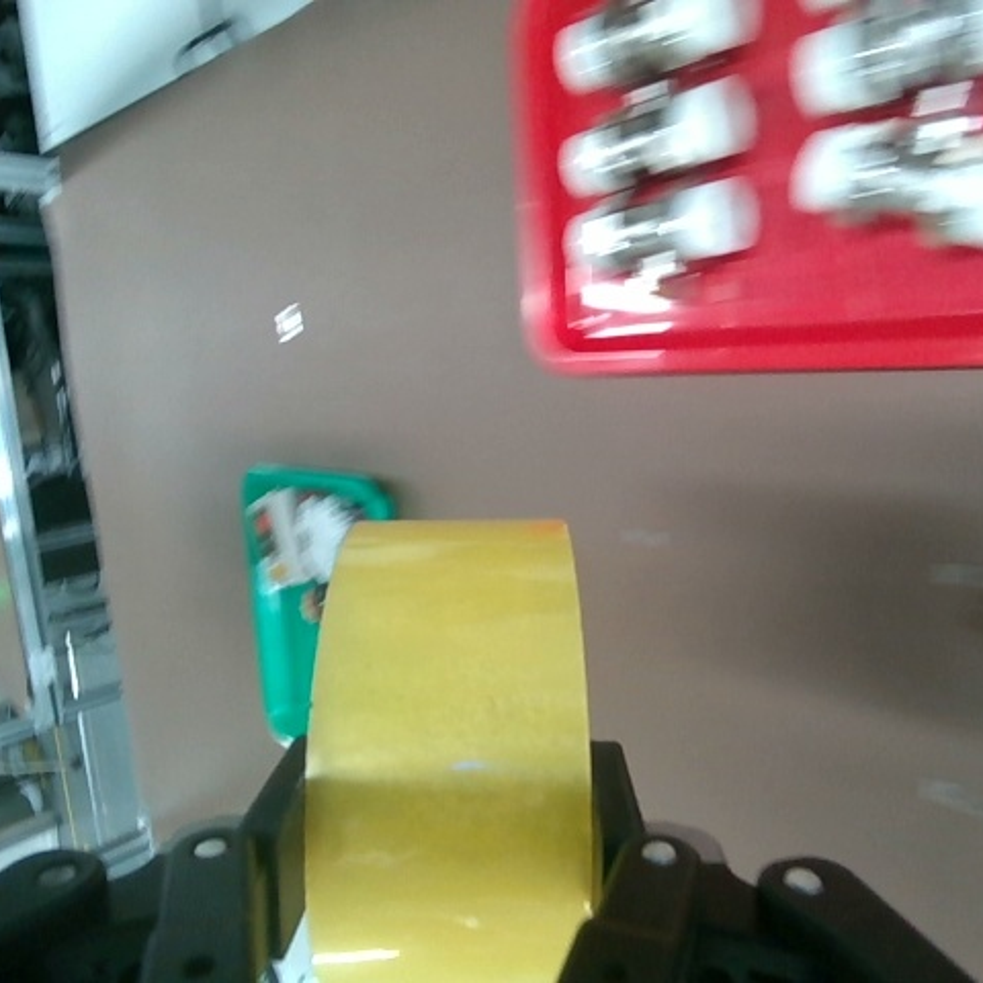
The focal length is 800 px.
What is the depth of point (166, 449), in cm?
110.3
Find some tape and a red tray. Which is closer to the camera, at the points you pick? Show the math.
Tape: pixel (449, 789), depth ≈ 12.8 cm
Red tray: pixel (822, 295), depth ≈ 44.3 cm
Depths: 12.8 < 44.3
Closer: tape
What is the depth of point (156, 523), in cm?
118.0
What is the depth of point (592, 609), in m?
0.61
